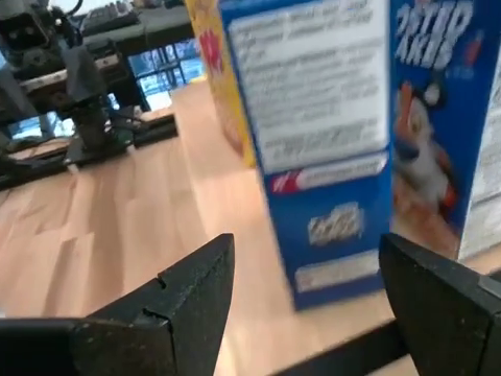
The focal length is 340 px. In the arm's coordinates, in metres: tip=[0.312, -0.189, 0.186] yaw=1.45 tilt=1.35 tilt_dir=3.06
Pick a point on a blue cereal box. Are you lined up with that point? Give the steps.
Blue cereal box: pixel (488, 56)
Spot straight below the gripper: (323, 331)
Gap right in the picture: about 0.057 m
Gap up in the picture: about 0.021 m
Picture right, in the arm's axes = (cos(yaw), sin(yaw)) = (cos(1.45), sin(1.45)) = (0.121, 0.993)
Picture up, in the arm's axes = (-sin(yaw), cos(yaw)) = (-0.993, 0.121)
Move = gap right * picture right + gap up * picture up = 0.057 * (0.121, 0.993) + 0.021 * (-0.993, 0.121) = (-0.014, 0.059) m
Goal = tip + move = (0.312, -0.189) + (-0.014, 0.059) = (0.298, -0.130) m
Length of the move = sqrt((-0.014)^2 + 0.059^2) = 0.061 m
Lined up (within 0.02 m)? 0.061 >= 0.02, so no
